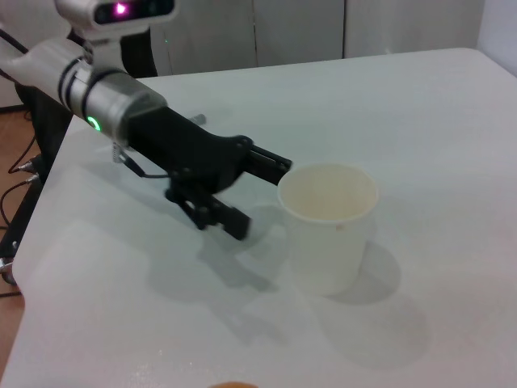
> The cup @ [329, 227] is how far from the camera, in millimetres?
Approximately 327 mm.
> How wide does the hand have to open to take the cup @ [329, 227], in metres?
Something like 0.057 m.
